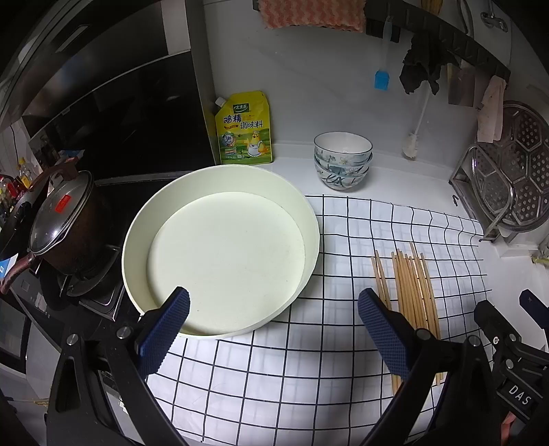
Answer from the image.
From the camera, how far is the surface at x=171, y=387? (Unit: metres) Approx. 0.208 m.
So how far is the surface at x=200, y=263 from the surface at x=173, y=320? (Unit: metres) Approx. 0.230 m.
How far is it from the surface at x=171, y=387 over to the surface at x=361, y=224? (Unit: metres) Approx. 0.417 m.
